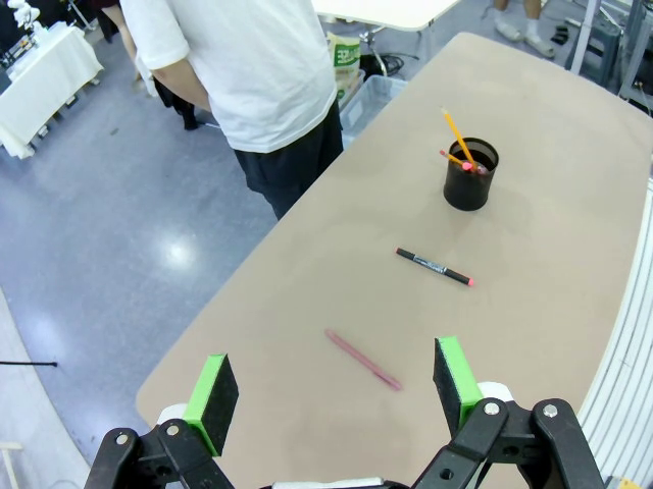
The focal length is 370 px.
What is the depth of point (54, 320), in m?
1.787
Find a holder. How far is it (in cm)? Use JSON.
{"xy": [468, 183], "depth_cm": 55.4}
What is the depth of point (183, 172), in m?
2.117
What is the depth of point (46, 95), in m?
2.660
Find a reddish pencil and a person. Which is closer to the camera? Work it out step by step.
Reddish pencil: at (362, 358), depth ≈ 52.9 cm
Person: at (245, 70), depth ≈ 70.7 cm
Compare the depths: 52.9 < 70.7
Answer: reddish pencil
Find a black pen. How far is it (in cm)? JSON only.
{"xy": [435, 266], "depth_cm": 57.1}
